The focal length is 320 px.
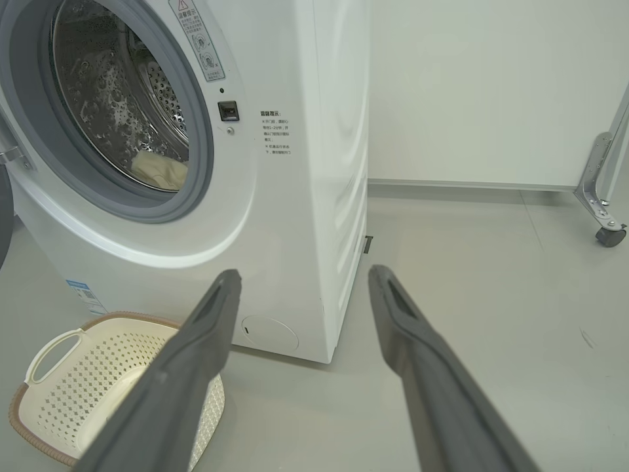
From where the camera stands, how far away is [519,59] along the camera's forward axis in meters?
0.741

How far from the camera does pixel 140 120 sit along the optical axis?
661 millimetres

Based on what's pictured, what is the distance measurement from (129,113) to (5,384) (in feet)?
2.020

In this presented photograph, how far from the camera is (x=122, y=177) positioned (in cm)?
56.1

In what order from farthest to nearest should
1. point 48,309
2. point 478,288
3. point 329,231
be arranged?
point 48,309
point 478,288
point 329,231

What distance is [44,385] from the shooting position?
49.6 centimetres

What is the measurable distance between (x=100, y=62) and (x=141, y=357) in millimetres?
554

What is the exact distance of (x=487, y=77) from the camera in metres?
0.774

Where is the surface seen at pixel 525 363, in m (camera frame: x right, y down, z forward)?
(0.373, 0.226, 0.577)

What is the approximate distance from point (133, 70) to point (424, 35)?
642 millimetres

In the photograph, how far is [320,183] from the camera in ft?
1.285

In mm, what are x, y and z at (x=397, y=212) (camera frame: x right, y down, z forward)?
(247, -71, 973)

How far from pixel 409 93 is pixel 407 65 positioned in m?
0.066

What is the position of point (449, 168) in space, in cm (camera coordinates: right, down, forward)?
(37.7, -18.8, 91.6)

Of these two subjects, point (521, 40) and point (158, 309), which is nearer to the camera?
point (158, 309)

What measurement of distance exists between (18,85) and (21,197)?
0.202m

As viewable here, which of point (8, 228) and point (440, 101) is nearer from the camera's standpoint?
point (8, 228)

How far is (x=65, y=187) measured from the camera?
0.511 metres

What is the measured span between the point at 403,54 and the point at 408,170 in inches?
11.78

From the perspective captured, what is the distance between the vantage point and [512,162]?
2.881 ft

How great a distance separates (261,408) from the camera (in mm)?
561

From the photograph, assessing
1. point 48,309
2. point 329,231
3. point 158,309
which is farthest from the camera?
point 48,309

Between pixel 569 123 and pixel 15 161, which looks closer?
pixel 15 161
